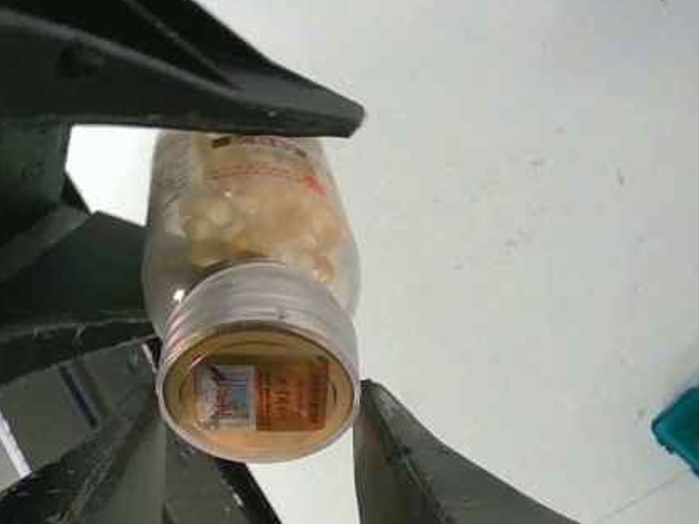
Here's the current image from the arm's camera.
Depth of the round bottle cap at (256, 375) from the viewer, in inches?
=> 5.3 inches
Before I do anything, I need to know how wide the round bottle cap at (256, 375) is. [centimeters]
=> 3.6 centimeters
